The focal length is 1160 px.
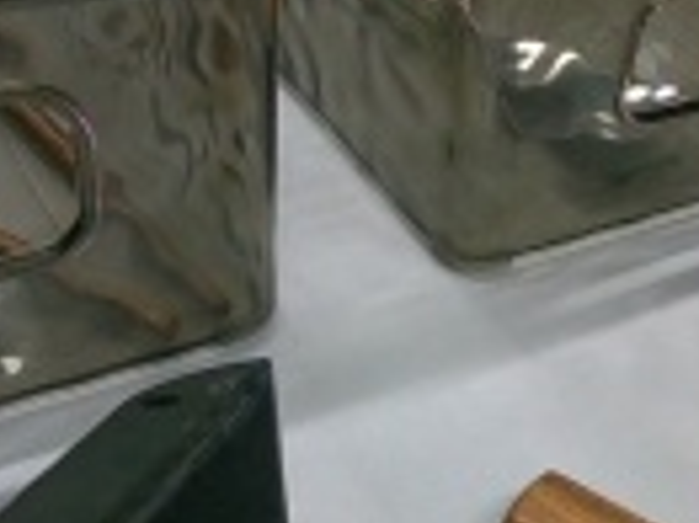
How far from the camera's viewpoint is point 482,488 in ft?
0.667

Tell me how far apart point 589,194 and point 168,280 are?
91mm

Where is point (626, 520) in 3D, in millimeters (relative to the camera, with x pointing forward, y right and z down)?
(184, 45, 42)

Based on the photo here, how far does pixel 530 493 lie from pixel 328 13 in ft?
0.418

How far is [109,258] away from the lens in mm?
205

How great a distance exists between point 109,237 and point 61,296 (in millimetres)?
13

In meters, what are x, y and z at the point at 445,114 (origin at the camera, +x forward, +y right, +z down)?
(0.232, 0.020, -0.029)

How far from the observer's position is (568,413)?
8.57 inches

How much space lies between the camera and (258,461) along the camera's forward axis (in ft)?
0.322

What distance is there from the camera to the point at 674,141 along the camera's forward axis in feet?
0.820

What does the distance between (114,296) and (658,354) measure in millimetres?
104

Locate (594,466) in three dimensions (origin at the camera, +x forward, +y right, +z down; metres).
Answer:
(0.207, 0.045, 0.038)

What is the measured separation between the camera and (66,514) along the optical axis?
0.081 m

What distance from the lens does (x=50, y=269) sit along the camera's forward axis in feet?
0.658

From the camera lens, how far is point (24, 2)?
0.172m

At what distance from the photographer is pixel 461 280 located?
0.248m
